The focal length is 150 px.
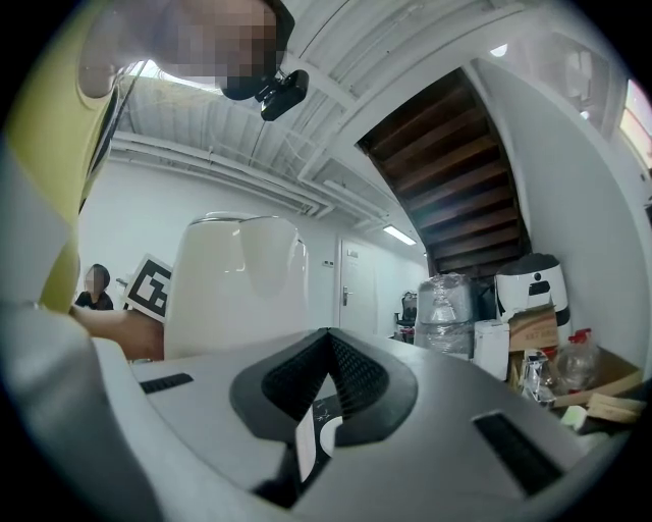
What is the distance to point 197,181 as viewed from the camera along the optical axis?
162.2cm

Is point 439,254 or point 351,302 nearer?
point 439,254

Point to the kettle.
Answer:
(239, 285)

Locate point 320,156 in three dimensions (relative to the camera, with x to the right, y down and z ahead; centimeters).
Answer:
(-8.6, -117.4, 159.1)

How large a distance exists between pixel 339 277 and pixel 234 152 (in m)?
2.52

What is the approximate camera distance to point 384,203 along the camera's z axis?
2.63 meters

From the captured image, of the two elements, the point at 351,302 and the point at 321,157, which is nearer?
the point at 321,157

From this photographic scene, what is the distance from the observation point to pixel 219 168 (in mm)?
1524

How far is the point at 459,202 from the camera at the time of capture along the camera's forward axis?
1403 millimetres

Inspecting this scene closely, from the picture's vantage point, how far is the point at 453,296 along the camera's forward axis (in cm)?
110.9

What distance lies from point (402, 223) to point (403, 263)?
4.998 ft

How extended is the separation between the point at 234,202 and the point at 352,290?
246.8 centimetres

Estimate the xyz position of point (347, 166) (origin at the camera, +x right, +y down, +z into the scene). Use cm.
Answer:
(24.0, -109.3, 167.7)

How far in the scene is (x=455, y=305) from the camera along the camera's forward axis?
1.07 meters

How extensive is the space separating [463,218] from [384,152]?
123.2 centimetres

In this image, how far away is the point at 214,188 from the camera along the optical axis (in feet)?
5.79

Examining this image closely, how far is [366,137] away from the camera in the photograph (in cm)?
145.9

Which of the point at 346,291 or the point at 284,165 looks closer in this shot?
the point at 284,165
